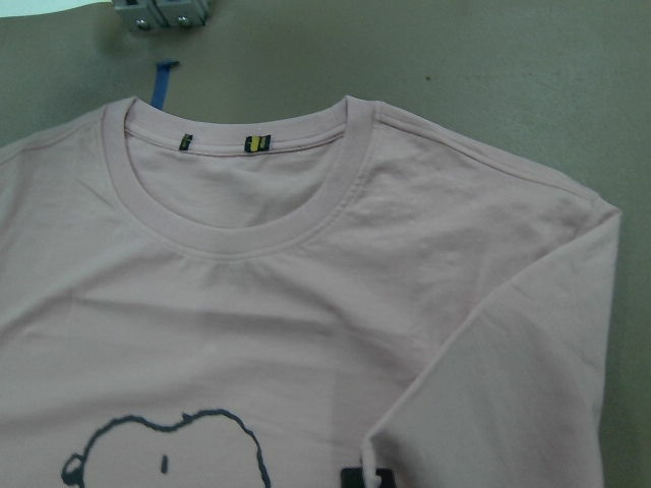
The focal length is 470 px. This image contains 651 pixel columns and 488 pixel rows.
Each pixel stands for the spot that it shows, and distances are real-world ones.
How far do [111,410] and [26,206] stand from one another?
156 millimetres

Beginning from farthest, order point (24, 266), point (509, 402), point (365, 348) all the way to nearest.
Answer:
point (24, 266) → point (365, 348) → point (509, 402)

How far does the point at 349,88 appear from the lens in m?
0.303

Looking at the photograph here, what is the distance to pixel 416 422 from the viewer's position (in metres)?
0.190

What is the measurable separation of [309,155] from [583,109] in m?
0.161

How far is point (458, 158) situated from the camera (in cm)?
27.3

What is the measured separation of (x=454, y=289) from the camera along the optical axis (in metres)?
0.250

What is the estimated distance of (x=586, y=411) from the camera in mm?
208

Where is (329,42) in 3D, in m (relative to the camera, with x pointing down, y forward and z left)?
(-0.136, 0.318, -0.001)

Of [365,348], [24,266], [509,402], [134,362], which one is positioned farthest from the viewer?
[24,266]

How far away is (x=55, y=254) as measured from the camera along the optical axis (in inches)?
11.89

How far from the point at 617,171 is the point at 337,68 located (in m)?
0.178

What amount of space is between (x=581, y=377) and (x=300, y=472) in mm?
140

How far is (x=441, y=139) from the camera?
27.9 centimetres

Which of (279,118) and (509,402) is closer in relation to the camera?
(509,402)

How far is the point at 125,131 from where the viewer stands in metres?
0.324

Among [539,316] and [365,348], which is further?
[365,348]

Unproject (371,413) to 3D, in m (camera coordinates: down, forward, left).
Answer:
(0.085, 0.235, -0.022)

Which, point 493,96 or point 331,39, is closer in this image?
point 493,96

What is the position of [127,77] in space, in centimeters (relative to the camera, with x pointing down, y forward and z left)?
(-11.9, 34.0, 14.4)

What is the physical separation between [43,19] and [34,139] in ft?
0.371

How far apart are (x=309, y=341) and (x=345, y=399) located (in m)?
0.035

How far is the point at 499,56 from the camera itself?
11.45 inches
